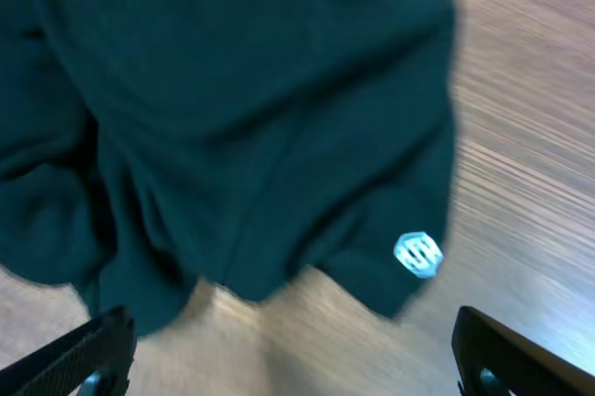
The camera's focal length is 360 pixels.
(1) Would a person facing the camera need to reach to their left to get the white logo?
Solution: yes
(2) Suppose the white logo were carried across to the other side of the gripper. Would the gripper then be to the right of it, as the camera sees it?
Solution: yes
